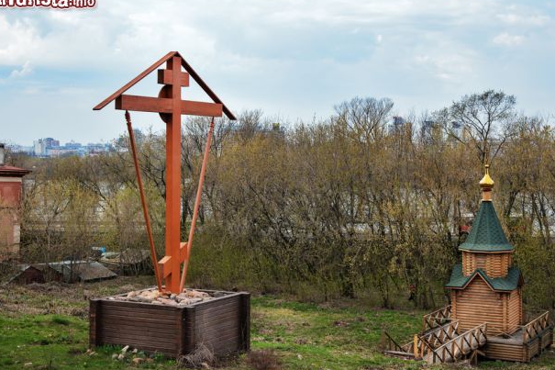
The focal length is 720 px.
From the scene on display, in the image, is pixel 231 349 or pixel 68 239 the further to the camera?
pixel 68 239

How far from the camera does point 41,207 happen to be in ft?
110

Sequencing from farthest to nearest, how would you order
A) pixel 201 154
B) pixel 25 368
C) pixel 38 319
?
pixel 201 154, pixel 38 319, pixel 25 368

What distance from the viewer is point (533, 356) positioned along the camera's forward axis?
70.6 ft

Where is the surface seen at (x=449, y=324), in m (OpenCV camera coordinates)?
(5.36, 4.33, 22.15)

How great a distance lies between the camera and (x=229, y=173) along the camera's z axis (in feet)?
112

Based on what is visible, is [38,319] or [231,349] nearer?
[231,349]

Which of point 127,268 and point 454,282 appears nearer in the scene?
point 454,282

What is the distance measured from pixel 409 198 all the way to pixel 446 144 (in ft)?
13.0

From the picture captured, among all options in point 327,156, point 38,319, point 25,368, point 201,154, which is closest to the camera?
point 25,368

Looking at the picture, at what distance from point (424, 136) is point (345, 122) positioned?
13.3 feet

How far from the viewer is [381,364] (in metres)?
16.3

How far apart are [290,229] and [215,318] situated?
63.9ft

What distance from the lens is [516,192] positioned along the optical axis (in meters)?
29.6

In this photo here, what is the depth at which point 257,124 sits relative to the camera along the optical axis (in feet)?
197

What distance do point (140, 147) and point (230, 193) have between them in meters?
11.9

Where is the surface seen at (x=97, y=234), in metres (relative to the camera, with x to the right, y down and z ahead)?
(-8.77, 2.42, 35.11)

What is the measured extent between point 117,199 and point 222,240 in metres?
6.86

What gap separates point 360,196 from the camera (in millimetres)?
31006

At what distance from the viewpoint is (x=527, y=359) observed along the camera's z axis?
69.0 ft

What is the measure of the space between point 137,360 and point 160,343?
0.54 metres

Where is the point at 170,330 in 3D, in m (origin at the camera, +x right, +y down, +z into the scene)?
(-2.02, 2.74, 13.49)

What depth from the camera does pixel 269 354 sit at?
46.4 feet
